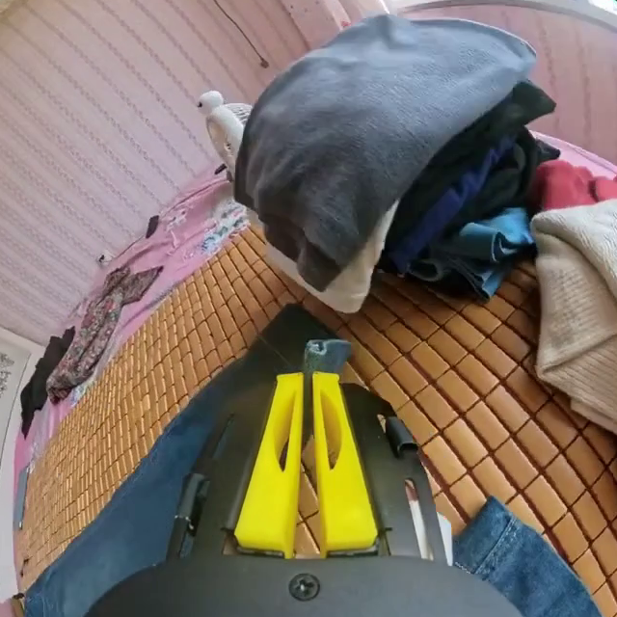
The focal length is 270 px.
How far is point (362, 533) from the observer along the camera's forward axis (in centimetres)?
4.7

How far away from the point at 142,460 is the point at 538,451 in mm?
558

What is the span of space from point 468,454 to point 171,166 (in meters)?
1.942

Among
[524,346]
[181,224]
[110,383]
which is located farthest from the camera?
[181,224]

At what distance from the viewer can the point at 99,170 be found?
126.9 centimetres

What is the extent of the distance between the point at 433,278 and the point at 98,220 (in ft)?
6.368

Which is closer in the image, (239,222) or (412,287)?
(412,287)

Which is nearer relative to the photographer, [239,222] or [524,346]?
[524,346]

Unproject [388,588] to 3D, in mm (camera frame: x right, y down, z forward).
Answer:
(16, 51, 31)

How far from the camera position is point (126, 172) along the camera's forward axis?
4.481 ft

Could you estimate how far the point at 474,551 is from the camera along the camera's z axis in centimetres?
12.1

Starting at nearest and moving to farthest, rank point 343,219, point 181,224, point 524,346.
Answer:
point 343,219 < point 524,346 < point 181,224

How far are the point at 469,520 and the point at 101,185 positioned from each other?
207.0 cm

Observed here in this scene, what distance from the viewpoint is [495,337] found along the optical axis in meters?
0.240

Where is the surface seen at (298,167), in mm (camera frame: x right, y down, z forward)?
(-7, -101, 182)

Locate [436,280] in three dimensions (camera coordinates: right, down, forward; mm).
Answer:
(144, -37, 291)

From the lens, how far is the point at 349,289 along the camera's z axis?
20.7 centimetres

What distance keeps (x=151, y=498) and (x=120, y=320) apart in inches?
26.23

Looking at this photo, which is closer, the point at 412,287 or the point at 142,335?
the point at 412,287

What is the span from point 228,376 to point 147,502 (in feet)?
0.789

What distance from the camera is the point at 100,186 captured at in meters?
1.321

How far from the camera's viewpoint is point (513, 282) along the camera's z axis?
26.6 cm

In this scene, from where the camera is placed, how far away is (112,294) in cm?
89.6
